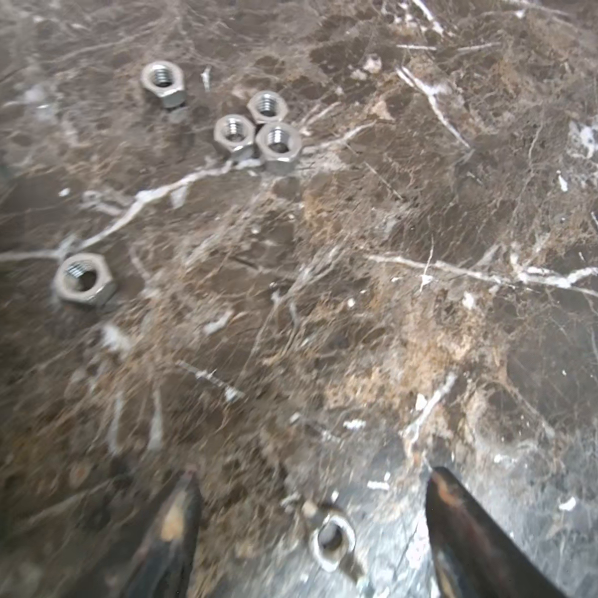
The lateral move that lines the hand up with the silver nut at (164, 81) is 8.6 centimetres left.
Centering the tool tip on the stray nut at (277, 138) calls for a sideways translation of 2.0 centimetres left.
The silver nut at (164, 81) lies ahead of the gripper tips, along the gripper axis, by 16.4 centimetres.
